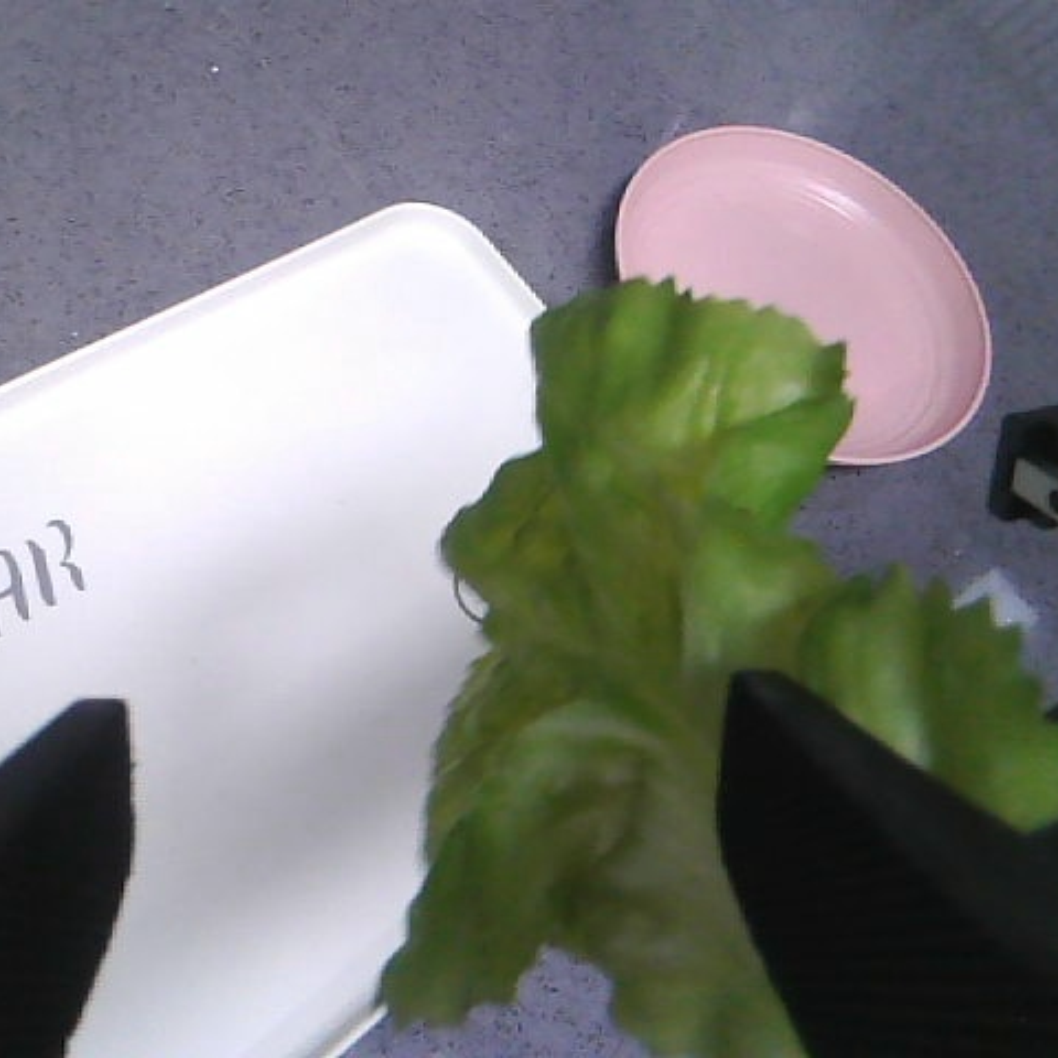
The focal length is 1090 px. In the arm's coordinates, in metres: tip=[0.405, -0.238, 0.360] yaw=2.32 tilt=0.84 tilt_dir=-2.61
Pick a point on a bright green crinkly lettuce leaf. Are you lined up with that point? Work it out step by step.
Bright green crinkly lettuce leaf: pixel (631, 556)
Going straight down, the gripper lands at: (203, 919)
Offset right in the image ~ 0.027 m
Offset up in the image ~ 0.026 m
Image right, in the arm's axes = (cos(yaw), sin(yaw)) = (cos(2.32), sin(2.32)) = (-0.681, 0.732)
Image up, in the arm's axes = (-sin(yaw), cos(yaw)) = (-0.732, -0.681)
Move = offset right * image right + offset up * image up = 0.027 * (-0.681, 0.732) + 0.026 * (-0.732, -0.681) = (-0.037, 0.002) m
Target = tip + move = (0.405, -0.238) + (-0.037, 0.002) = (0.368, -0.236) m
Length of the move = sqrt((-0.037)**2 + 0.002**2) = 0.037 m
Lined up (within 0.02 m)? 0.037 >= 0.02, so no
